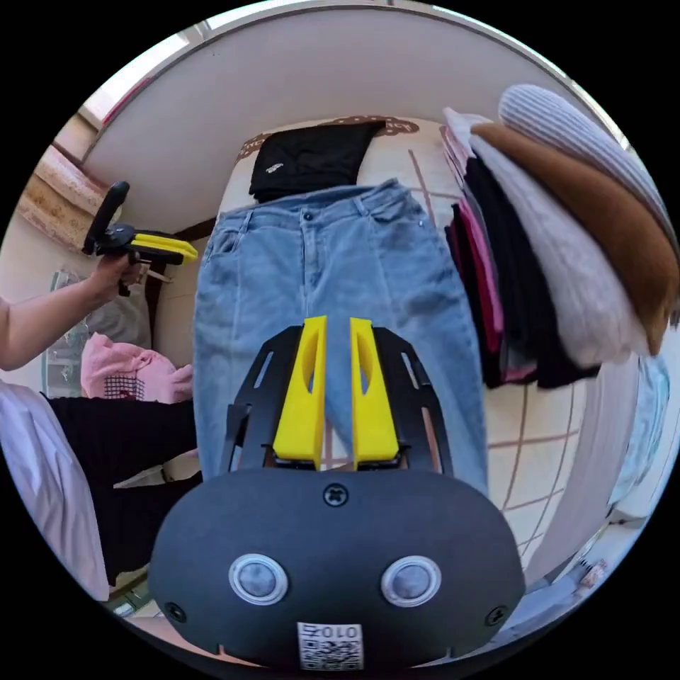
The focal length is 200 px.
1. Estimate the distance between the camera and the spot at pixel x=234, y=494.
4.3 cm
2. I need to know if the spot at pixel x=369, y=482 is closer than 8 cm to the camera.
yes
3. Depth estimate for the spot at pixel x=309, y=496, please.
4.4 cm
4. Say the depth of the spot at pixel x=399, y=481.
4.7 cm
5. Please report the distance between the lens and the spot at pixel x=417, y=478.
4.8 cm
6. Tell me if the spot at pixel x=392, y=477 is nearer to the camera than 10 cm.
yes
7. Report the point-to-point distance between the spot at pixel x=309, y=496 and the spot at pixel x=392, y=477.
2.4 cm
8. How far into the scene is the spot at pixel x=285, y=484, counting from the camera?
4.6 cm
